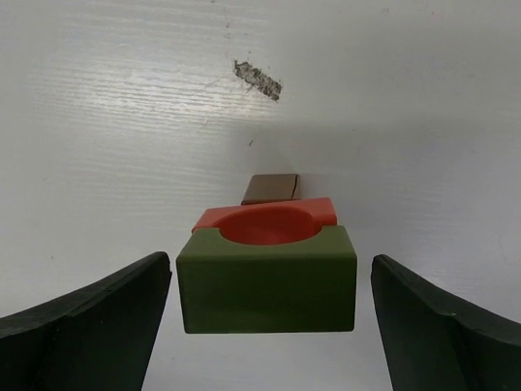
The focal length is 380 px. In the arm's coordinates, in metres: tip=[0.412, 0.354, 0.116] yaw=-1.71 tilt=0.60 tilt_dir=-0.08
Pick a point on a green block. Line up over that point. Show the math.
Green block: pixel (239, 288)
Where the gripper would land: (268, 262)
Offset right in the image ≈ -0.007 m
Offset up in the image ≈ 0.001 m
Image right, in the arm's axes = (cos(yaw), sin(yaw)) = (cos(-1.71), sin(-1.71)) = (-0.139, -0.990)
Image up, in the arm's axes = (-sin(yaw), cos(yaw)) = (0.990, -0.139)
Move = offset right × image right + offset up × image up = -0.007 × (-0.139, -0.990) + 0.001 × (0.990, -0.139) = (0.002, 0.007) m
New position = tip + move = (0.412, 0.354) + (0.002, 0.007) = (0.414, 0.361) m
Length of the move = √(0.002² + 0.007²) = 0.007 m
Lined up before the move (within 0.02 m)? 0.007 < 0.02, so yes
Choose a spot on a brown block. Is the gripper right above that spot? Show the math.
Brown block: pixel (267, 187)
Where the gripper would land: (268, 262)
Offset right in the image ≈ -0.005 m
Offset up in the image ≈ 0.016 m
Image right, in the arm's axes = (cos(yaw), sin(yaw)) = (cos(-1.71), sin(-1.71)) = (-0.139, -0.990)
Image up, in the arm's axes = (-sin(yaw), cos(yaw)) = (0.990, -0.139)
Move = offset right × image right + offset up × image up = -0.005 × (-0.139, -0.990) + 0.016 × (0.990, -0.139) = (0.017, 0.003) m
New position = tip + move = (0.412, 0.354) + (0.017, 0.003) = (0.429, 0.357) m
Length of the move = √(0.017² + 0.003²) = 0.017 m
Lined up (within 0.02 m)? 0.017 < 0.02, so yes
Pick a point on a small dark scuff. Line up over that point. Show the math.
Small dark scuff: pixel (246, 71)
Where the gripper would land: (268, 262)
Offset right in the image ≈ -0.020 m
Offset up in the image ≈ 0.079 m
Image right, in the arm's axes = (cos(yaw), sin(yaw)) = (cos(-1.71), sin(-1.71)) = (-0.139, -0.990)
Image up, in the arm's axes = (-sin(yaw), cos(yaw)) = (0.990, -0.139)
Move = offset right × image right + offset up × image up = -0.020 × (-0.139, -0.990) + 0.079 × (0.990, -0.139) = (0.081, 0.009) m
New position = tip + move = (0.412, 0.354) + (0.081, 0.009) = (0.493, 0.363) m
Length of the move = √(0.081² + 0.009²) = 0.081 m
Lined up before the move (within 0.02 m)? 0.081 ≥ 0.02, so no
